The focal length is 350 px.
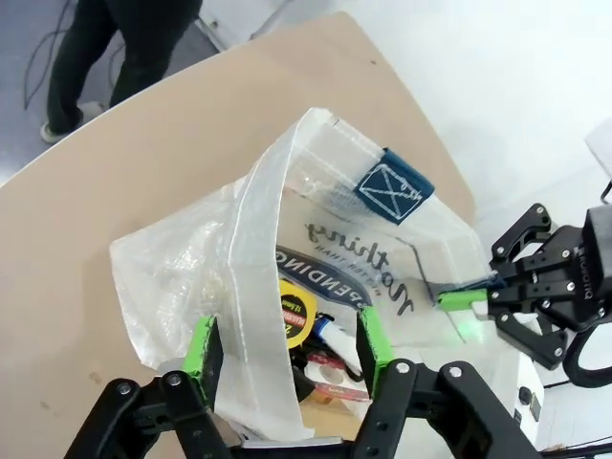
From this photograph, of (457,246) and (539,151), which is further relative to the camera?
(539,151)

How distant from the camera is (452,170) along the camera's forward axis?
2.634ft

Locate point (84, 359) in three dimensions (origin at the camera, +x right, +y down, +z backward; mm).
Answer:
(-196, 110, -249)

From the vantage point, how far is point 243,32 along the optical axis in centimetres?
150.4

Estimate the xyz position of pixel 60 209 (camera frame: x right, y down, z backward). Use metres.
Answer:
(-0.228, -0.023, -0.265)

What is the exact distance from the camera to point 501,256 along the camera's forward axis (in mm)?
230

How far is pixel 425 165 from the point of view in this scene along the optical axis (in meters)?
0.71

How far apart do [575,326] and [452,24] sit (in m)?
1.25

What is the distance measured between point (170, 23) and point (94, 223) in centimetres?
66.9

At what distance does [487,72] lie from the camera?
1.07 meters

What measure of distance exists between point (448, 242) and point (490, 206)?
142.4cm

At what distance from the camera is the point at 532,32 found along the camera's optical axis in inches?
34.99

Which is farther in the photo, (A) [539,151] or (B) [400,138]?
(A) [539,151]

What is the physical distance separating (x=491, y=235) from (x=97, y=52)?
1.80m

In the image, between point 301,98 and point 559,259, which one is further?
point 301,98

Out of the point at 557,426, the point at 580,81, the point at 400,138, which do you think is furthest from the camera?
the point at 557,426

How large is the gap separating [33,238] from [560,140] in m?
1.54

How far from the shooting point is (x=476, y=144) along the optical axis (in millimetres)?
1282

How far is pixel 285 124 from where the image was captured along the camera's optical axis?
0.47m

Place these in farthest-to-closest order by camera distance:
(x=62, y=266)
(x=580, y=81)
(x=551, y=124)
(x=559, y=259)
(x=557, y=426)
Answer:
(x=557, y=426), (x=551, y=124), (x=580, y=81), (x=62, y=266), (x=559, y=259)

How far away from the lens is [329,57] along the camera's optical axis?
58.9cm

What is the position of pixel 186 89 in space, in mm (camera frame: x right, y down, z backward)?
(-145, -177, -382)

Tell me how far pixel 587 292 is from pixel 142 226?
381 mm
